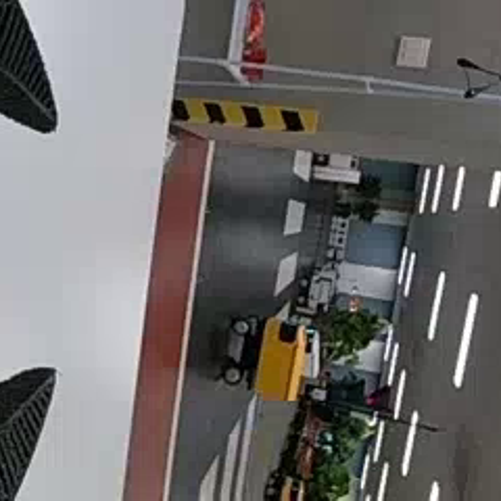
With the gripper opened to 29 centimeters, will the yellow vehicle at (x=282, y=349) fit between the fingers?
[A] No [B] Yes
[A]
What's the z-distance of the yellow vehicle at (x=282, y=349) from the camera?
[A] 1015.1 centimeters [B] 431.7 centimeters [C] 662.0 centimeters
[B]
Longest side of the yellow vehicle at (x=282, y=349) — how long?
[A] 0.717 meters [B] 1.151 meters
[A]
